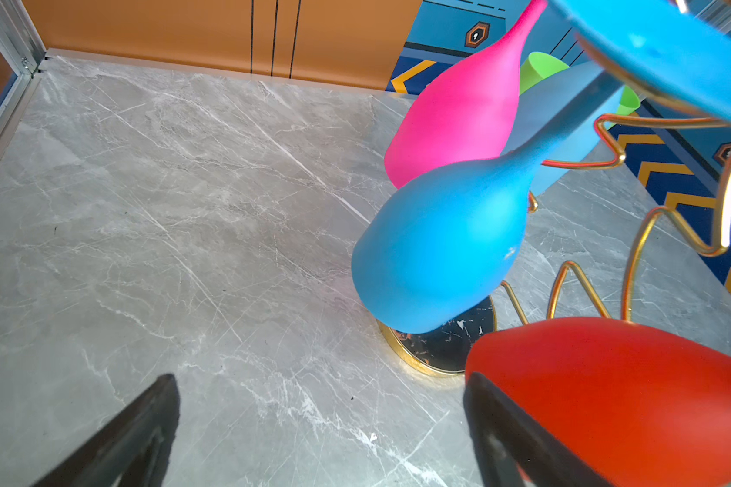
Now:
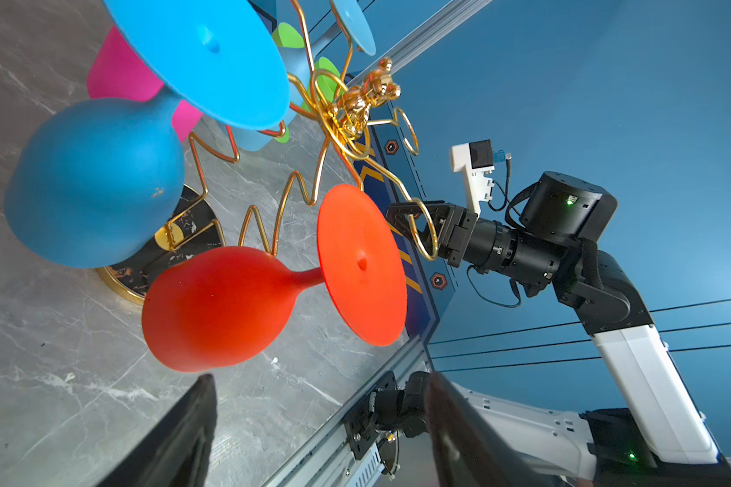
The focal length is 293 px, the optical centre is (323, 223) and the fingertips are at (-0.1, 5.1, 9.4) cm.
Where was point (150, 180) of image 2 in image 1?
[507, 239]
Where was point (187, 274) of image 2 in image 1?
[527, 347]
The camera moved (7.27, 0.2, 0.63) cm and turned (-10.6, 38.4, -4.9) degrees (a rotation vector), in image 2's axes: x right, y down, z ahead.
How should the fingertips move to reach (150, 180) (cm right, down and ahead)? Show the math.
Same point in image 1: (507, 239)
Lens distortion: small
With the camera's turn undone = (507, 239) rotated by (10.6, -38.4, 4.9) degrees = (291, 190)
Shift in x = 291 - 150 = 141 px
Pixels from centre = 291 - 323 = -32 px
Depth = (focal length · move right - pixels from centre · move ahead) / shift = (293 · 7.27 - (-32) · 0.63) / 141 = (2130.11 - (-20.16)) / 141 = 2150.27 / 141 = 15.3 cm
Right of the camera ≈ -9.0 cm
Down from the camera ≈ -2.1 cm
From the fingertips = (right, down, depth) - fingertips = (-9.0, -2.1, 15.3) - (-0.1, 5.1, 9.4) = (-8.9, -7.2, 5.9) cm
Between the fingers? no
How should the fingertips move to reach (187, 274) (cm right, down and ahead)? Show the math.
Same point in image 1: (527, 347)
Lens distortion: small
With the camera's turn undone = (527, 347) rotated by (10.6, -38.4, 4.9) degrees = (294, 276)
Shift in x = 294 - 187 = 107 px
Pixels from centre = 294 - 323 = -29 px
Depth = (focal length · move right - pixels from centre · move ahead) / shift = (293 · 7.27 - (-29) · 0.63) / 107 = (2130.11 - (-18.27)) / 107 = 2148.38 / 107 = 20.1 cm
Right of the camera ≈ -9.3 cm
Down from the camera ≈ 3.3 cm
From the fingertips = (right, down, depth) - fingertips = (-9.3, 3.3, 20.1) - (-0.1, 5.1, 9.4) = (-9.2, -1.8, 10.7) cm
Between the fingers? no
